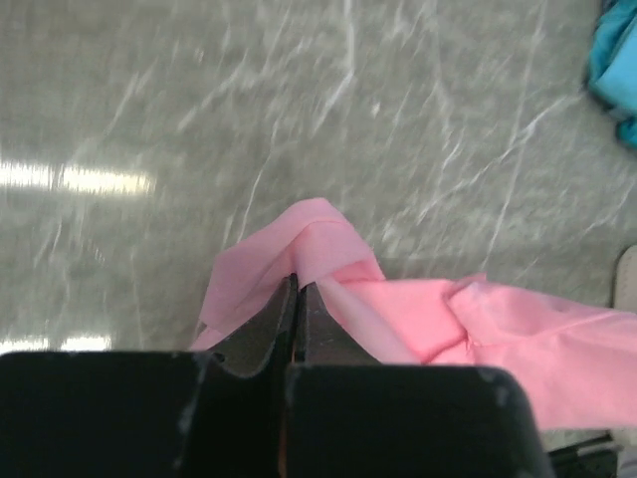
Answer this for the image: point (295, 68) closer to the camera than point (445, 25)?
yes
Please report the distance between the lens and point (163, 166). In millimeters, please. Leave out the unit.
320
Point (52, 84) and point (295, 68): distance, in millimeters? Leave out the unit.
197
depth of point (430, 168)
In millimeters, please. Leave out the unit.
430
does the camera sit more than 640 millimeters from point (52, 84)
no
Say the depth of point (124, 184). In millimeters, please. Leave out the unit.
309
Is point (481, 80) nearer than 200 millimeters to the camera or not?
no
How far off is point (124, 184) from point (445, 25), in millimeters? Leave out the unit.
377
